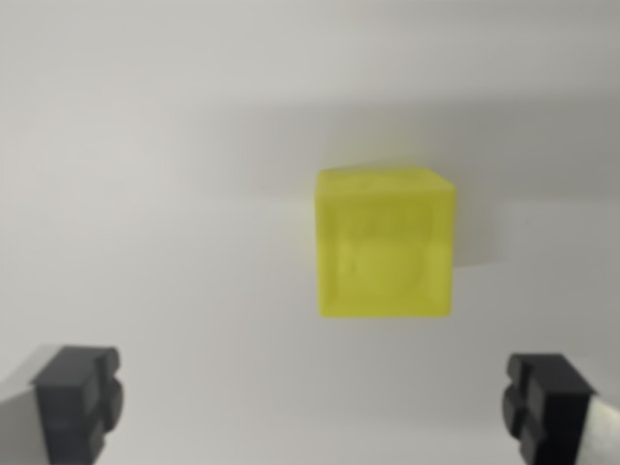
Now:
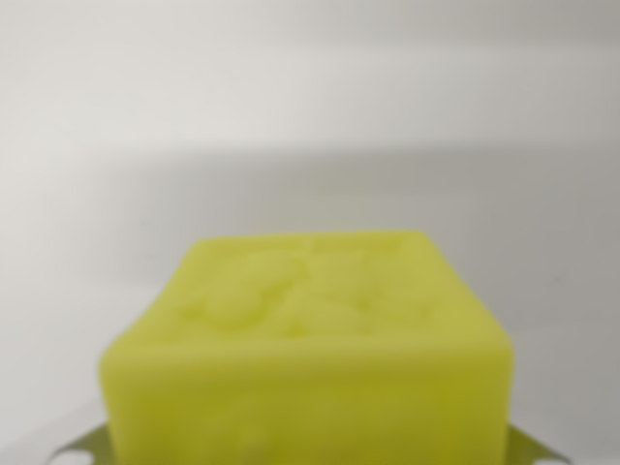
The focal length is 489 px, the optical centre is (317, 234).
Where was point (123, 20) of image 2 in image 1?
[258, 58]
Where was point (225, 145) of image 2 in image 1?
[315, 133]
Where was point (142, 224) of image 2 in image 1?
[261, 184]
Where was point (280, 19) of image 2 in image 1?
[352, 56]
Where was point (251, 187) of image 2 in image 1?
[330, 160]
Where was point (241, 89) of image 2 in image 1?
[327, 98]
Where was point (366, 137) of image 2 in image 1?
[403, 127]
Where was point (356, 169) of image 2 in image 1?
[396, 147]
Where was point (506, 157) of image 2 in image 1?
[491, 139]
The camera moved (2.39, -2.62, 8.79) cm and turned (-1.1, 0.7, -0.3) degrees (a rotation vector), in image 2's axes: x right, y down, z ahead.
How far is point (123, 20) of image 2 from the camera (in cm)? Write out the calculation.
Match in image 1: (258, 58)
Lens distortion: small
Without the rotation = (258, 58) rotated by (1.1, -0.7, 0.3) degrees = (252, 47)
Shift in x = 252 − 123 = 129 px
Pixels from centre = 252 − 317 = -65 px
Depth = (focal length × move right − pixels from centre × move ahead) / shift = (489 × 2.39 − (-65) × 8.79) / 129 = (1168.71 − (-571.35)) / 129 = 1740.06 / 129 = 13.5 cm
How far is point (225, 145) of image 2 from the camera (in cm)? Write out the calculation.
Match in image 1: (315, 133)
Lens distortion: small
Without the rotation = (315, 133) rotated by (1.1, -0.7, 0.3) degrees = (310, 123)
Shift in x = 310 − 225 = 85 px
Pixels from centre = 310 − 317 = -7 px
Depth = (focal length × move right − pixels from centre × move ahead) / shift = (489 × 2.39 − (-7) × 8.79) / 85 = (1168.71 − (-61.53)) / 85 = 1230.24 / 85 = 14.5 cm
